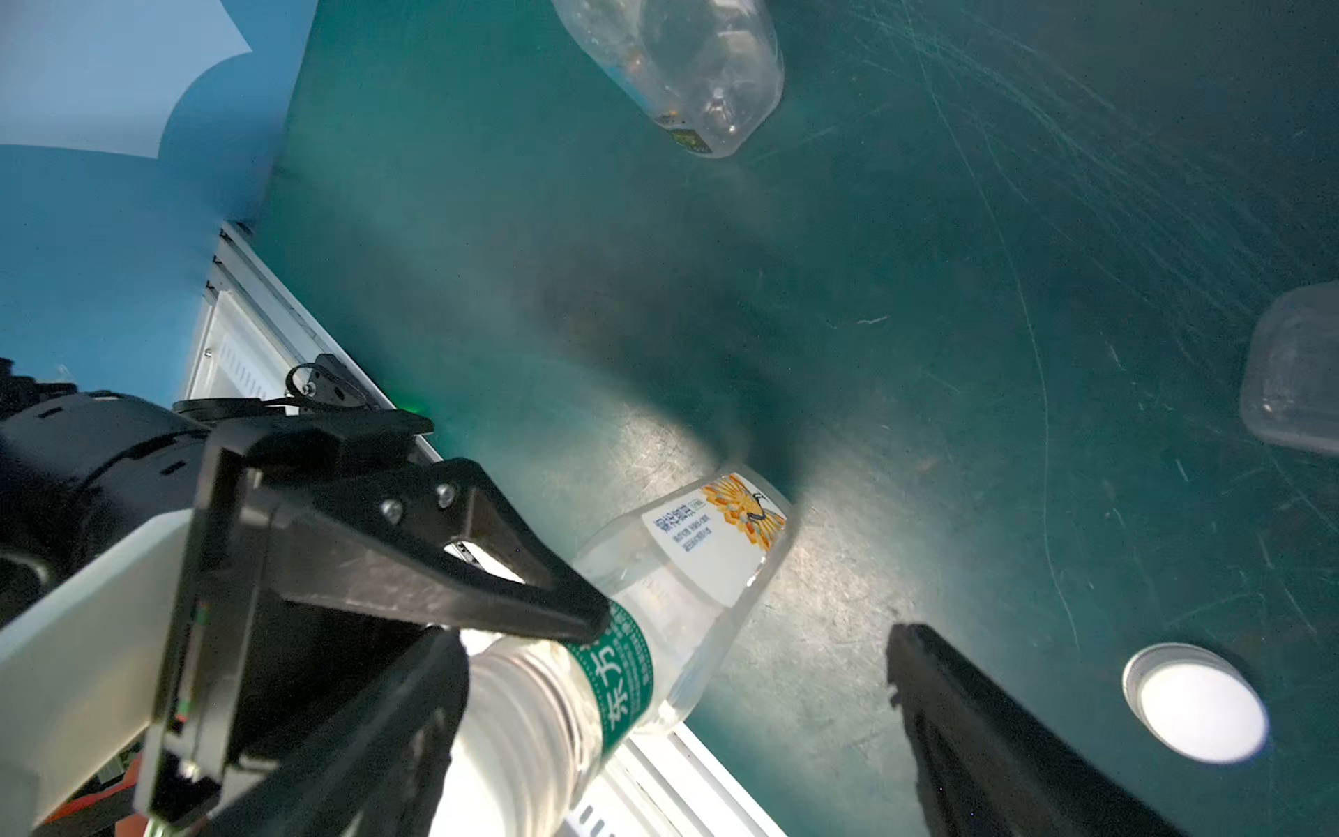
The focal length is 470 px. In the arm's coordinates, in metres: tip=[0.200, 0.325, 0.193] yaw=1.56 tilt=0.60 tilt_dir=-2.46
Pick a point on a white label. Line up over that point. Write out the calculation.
White label: pixel (705, 529)
Spot straight below the gripper: (803, 487)
Error right in the image ≈ -0.026 m
Error up in the image ≈ -0.001 m
Image right, in the arm's axes = (cos(yaw), sin(yaw)) = (cos(1.56), sin(1.56)) = (0.011, 1.000)
Image up, in the arm's axes = (-sin(yaw), cos(yaw)) = (-1.000, 0.011)
Move = error right * image right + error up * image up = -0.026 * (0.011, 1.000) + (-0.001) * (-1.000, 0.011) = (0.001, -0.026) m
Target = tip + move = (0.200, 0.325) + (0.001, -0.026) = (0.201, 0.299) m
Length of the move = sqrt(0.001^2 + (-0.026)^2) = 0.026 m
Lined up already (within 0.02 m)? 0.026 >= 0.02, so no
